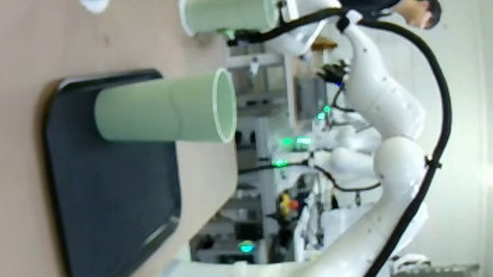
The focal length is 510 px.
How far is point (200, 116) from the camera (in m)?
0.568
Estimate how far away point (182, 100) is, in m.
0.573
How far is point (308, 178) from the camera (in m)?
2.877
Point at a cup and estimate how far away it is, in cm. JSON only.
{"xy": [181, 108], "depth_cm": 57.4}
